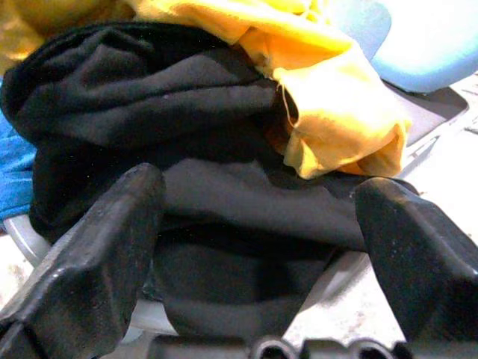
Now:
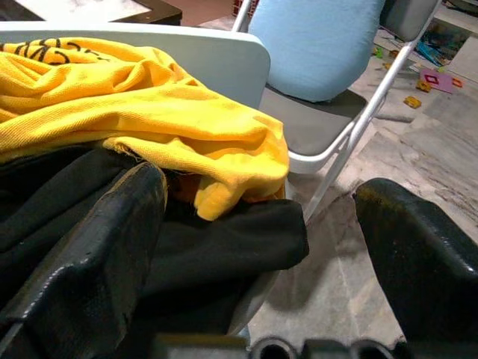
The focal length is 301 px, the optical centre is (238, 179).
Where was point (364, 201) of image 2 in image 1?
on the gripper
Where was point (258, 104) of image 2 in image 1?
hidden
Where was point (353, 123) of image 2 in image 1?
[447, 125]
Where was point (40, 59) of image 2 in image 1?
out of view
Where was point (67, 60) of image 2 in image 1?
out of view
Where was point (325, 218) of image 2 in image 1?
hidden
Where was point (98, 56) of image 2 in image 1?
out of view
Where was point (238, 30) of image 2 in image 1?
out of view
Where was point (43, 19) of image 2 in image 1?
out of view
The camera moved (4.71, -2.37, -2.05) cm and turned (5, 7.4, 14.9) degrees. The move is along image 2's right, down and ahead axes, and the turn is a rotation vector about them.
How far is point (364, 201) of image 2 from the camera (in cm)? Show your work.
Same point in image 1: it moves with the camera, so can't triangulate
Estimated depth ≈ 9.8 cm
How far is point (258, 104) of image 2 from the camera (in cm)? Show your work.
Same point in image 1: hidden, so can't triangulate
Estimated depth ≈ 48.1 cm
